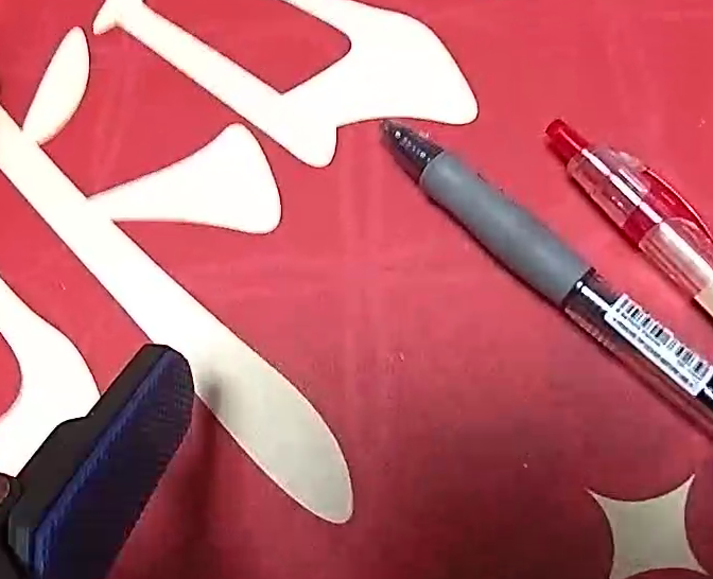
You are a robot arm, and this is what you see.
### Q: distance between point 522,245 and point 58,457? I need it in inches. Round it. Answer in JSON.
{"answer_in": 4}

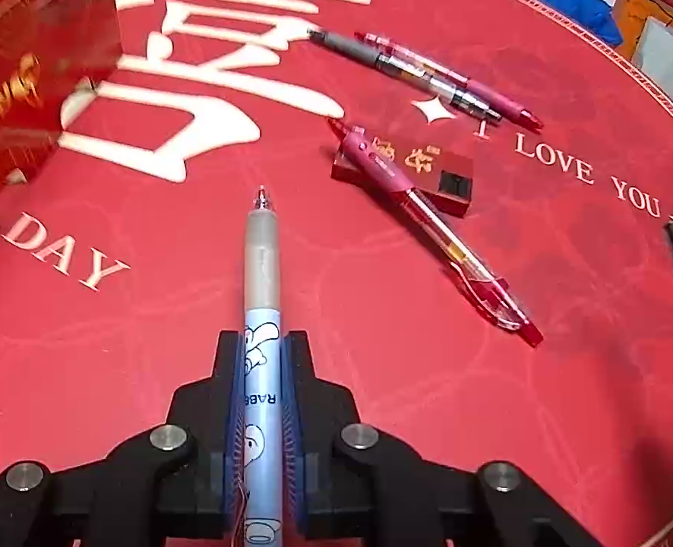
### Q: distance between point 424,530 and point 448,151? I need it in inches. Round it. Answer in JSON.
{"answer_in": 8}

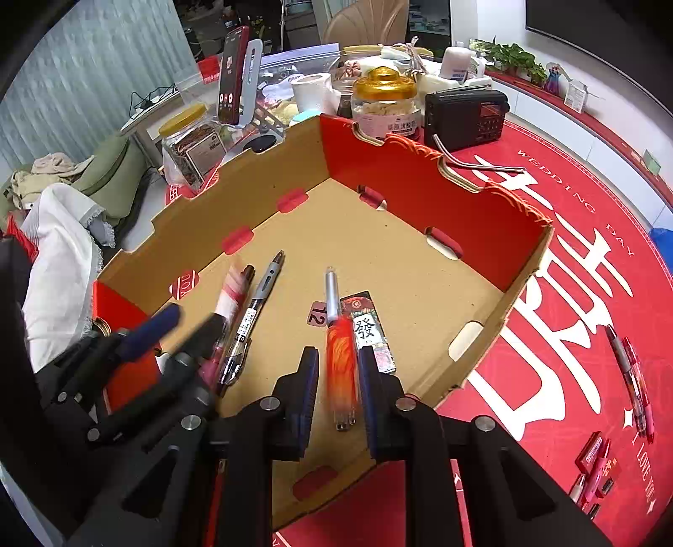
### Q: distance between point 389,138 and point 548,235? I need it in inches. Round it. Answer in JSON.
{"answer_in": 6}

